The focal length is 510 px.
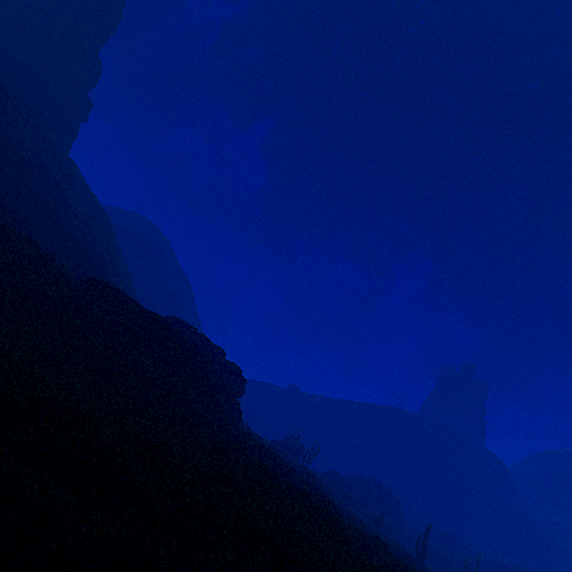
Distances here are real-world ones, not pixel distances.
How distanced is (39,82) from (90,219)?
1734 centimetres

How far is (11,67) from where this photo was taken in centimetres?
6435

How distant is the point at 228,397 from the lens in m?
42.6

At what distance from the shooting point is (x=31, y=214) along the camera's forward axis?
4708cm

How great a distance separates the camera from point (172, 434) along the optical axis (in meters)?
25.9

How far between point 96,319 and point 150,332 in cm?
413

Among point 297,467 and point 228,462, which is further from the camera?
point 297,467

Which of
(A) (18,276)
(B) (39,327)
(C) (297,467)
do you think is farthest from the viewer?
(C) (297,467)

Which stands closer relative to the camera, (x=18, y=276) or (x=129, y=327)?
(x=18, y=276)

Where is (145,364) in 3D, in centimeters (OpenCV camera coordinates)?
(-817, 488, 3024)

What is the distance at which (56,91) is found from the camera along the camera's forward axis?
6603 centimetres

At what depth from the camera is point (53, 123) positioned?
66087 millimetres

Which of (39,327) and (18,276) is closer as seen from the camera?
(39,327)

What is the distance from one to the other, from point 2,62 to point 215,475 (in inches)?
2461

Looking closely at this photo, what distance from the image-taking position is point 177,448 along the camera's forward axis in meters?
23.0

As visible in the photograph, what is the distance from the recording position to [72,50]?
6824 cm

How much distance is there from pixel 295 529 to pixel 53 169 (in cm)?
4982

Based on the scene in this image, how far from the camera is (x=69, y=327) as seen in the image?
88.5 feet

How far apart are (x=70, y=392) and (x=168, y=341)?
652 inches

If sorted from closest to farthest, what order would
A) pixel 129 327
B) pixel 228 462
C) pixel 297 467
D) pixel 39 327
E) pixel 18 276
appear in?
pixel 228 462
pixel 39 327
pixel 18 276
pixel 129 327
pixel 297 467

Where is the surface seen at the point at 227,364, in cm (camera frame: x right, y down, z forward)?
(-506, 728, 4486)

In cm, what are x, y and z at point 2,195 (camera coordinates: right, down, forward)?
(-2280, -683, 4405)

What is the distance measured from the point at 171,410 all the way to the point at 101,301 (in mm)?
11862
